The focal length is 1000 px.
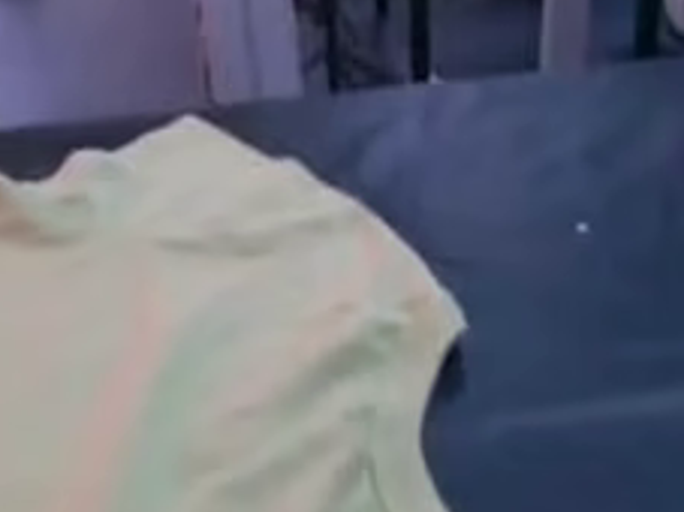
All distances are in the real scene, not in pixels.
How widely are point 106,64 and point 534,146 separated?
3042 mm

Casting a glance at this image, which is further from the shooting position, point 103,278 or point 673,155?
point 673,155

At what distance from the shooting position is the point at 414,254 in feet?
1.637

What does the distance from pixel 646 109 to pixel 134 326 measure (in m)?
0.332

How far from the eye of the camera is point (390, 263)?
48.3 centimetres

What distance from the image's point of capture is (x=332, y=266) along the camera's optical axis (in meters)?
0.488

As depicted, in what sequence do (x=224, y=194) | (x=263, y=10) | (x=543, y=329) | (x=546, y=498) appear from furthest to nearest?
(x=263, y=10)
(x=224, y=194)
(x=543, y=329)
(x=546, y=498)

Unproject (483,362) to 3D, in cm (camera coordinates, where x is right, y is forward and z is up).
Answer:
(5.5, 42.0, -4.4)

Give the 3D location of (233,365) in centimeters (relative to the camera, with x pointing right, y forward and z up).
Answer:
(-4.7, 42.4, -4.7)

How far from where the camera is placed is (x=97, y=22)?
12.712 feet

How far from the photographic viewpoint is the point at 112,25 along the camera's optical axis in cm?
381.0

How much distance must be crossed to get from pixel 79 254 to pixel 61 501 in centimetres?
19.2

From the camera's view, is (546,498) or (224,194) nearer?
(546,498)

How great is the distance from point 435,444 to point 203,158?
0.293 meters

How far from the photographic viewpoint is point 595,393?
0.398 meters

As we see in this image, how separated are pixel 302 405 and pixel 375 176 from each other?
0.687ft

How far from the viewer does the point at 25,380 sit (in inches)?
16.53

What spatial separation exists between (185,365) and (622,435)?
0.174 meters

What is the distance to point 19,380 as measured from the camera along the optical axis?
42.0 cm

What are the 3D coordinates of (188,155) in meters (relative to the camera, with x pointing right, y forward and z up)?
(-0.096, 0.616, 0.062)

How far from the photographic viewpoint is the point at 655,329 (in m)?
0.432

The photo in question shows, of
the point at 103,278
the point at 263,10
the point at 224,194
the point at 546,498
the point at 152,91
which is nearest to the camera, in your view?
the point at 546,498

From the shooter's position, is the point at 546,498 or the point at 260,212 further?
the point at 260,212
